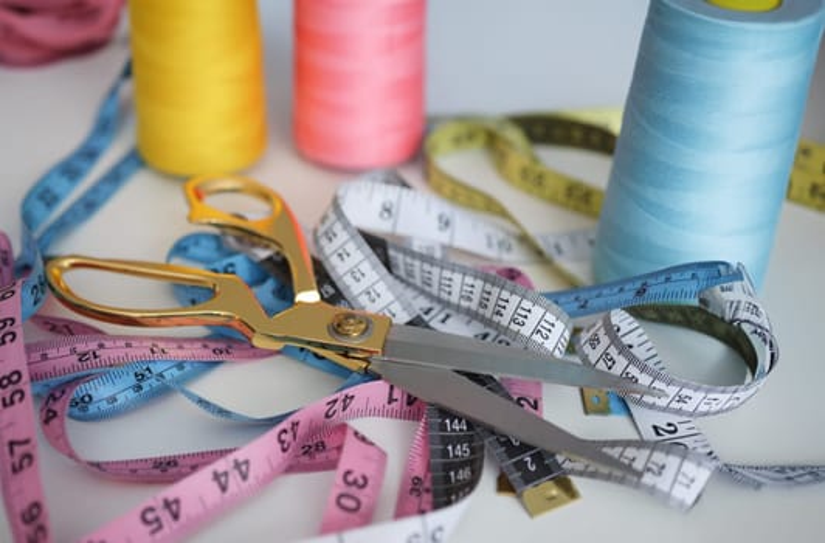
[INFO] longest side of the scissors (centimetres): 23
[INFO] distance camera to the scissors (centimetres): 58
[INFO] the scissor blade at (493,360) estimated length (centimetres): 10
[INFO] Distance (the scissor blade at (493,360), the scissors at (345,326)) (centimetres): 6
